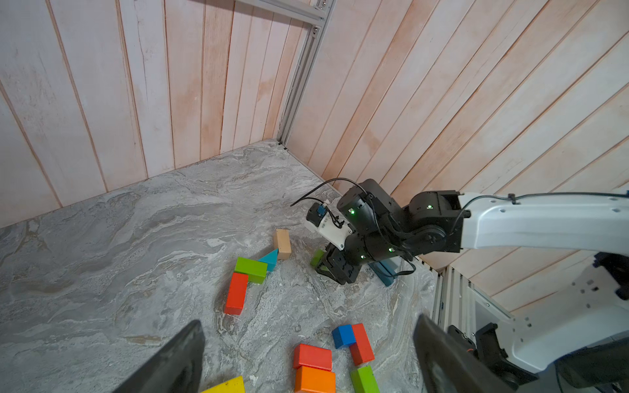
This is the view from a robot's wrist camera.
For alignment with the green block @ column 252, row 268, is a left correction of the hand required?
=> yes
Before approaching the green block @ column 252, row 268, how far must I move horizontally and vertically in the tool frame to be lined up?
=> left by 109mm / down by 213mm
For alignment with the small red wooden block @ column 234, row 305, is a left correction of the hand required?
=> yes
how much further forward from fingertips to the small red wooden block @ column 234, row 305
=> approximately 196mm
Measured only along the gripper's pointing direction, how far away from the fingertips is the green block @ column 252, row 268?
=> approximately 264mm
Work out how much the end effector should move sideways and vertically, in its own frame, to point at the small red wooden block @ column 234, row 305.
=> left by 125mm / down by 227mm
